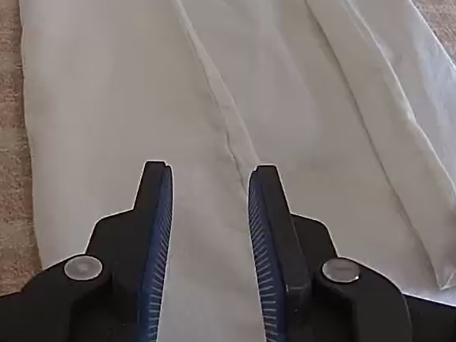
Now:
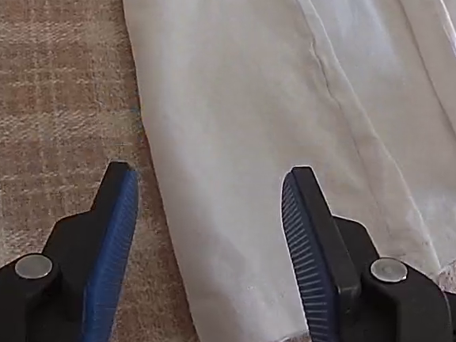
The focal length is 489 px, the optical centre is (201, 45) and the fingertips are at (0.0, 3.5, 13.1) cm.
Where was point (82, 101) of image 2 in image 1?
out of view
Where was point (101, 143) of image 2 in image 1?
out of view
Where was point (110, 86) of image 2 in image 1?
[9, 196]
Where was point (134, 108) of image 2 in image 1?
[30, 218]
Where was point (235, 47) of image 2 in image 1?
[138, 146]
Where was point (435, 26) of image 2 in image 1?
[382, 95]
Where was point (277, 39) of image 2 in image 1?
[187, 134]
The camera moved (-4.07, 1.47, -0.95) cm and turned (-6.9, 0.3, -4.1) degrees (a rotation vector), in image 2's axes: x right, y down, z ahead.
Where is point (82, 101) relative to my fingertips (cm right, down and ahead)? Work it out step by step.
In image 1: out of view, so can't triangulate
Estimated depth ~ 16.9 cm
Right of the camera = (x - centre x) * depth / focal length = (82 - 201) * 16.9 / 489 = -4.1 cm
Down from the camera = (y - centre y) * depth / focal length = (101 - 45) * 16.9 / 489 = 1.9 cm
From the fingertips = (right, down, depth) - fingertips = (-4.1, 1.9, 16.9) - (0.0, 3.5, 13.1) = (-4.1, -1.6, 3.8) cm
Between the fingers? no
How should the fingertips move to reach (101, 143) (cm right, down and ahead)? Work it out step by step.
In image 1: out of view, so can't triangulate
Estimated depth ~ 16.2 cm
Right of the camera ~ -3.4 cm
Down from the camera ~ 3.4 cm
From the fingertips = (right, down, depth) - fingertips = (-3.4, 3.4, 16.2) - (0.0, 3.5, 13.1) = (-3.4, -0.1, 3.1) cm
Between the fingers? no
